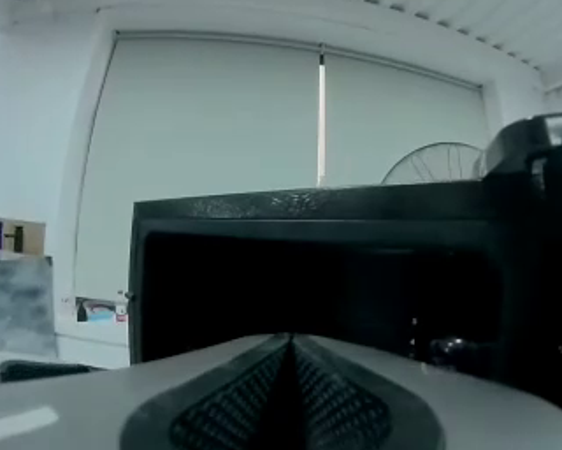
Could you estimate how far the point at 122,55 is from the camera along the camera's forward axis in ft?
5.486

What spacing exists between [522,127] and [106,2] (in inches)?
99.38

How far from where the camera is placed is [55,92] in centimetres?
142.1

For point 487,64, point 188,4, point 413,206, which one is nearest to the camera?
point 413,206

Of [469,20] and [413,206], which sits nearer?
[413,206]

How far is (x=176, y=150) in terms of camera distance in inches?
66.95

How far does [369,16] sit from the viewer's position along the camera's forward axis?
162.1cm

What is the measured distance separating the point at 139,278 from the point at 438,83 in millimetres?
2693

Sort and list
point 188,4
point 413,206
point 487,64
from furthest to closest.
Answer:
point 487,64 > point 188,4 > point 413,206

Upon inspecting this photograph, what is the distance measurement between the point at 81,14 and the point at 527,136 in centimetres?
271.1

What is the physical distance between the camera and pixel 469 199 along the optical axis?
108 mm

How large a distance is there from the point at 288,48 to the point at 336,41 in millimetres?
390

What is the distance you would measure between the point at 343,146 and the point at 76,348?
2.276 meters

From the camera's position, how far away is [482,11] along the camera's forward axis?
1.419 metres

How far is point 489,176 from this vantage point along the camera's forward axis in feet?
0.329

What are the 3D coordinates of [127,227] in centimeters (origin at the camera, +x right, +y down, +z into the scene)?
(-102.9, 2.9, 164.7)

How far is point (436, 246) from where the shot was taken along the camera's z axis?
0.118 metres

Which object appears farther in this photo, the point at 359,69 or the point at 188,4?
the point at 359,69

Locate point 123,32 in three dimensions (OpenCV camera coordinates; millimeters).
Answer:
(-1302, -1536, 1668)

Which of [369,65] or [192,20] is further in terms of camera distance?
[369,65]

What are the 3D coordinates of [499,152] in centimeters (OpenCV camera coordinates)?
(8.7, -2.8, 8.4)

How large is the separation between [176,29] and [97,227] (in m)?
1.613

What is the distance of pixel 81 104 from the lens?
1486mm
